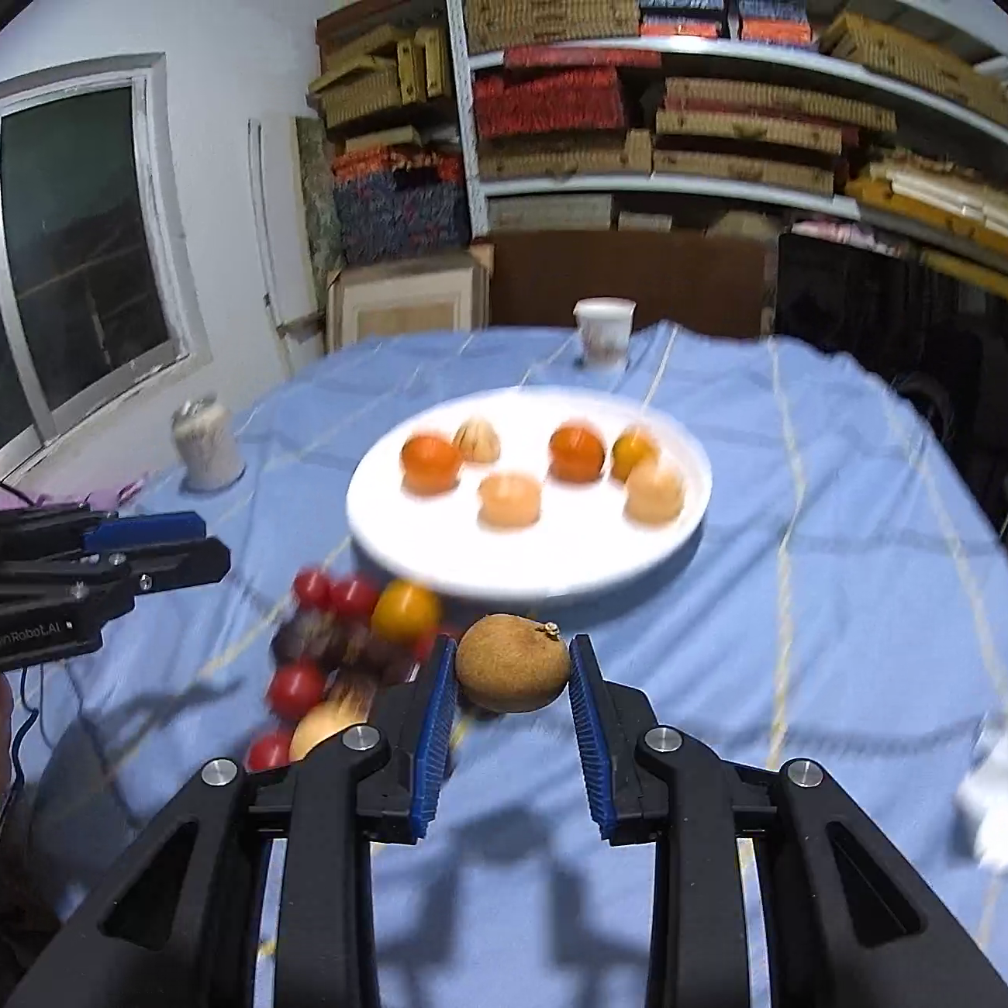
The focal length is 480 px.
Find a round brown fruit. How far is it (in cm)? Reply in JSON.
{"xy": [512, 664], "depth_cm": 11.0}
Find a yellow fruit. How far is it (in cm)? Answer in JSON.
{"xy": [407, 609], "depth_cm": 24.4}
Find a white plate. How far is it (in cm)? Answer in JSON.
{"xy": [512, 559], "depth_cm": 30.3}
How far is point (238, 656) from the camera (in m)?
0.26
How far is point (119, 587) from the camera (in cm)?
11.7
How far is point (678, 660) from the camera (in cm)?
23.4
